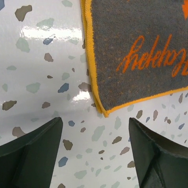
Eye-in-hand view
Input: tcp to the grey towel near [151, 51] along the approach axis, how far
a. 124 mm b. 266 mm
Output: a
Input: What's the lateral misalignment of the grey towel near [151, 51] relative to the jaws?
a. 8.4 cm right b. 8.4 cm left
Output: a
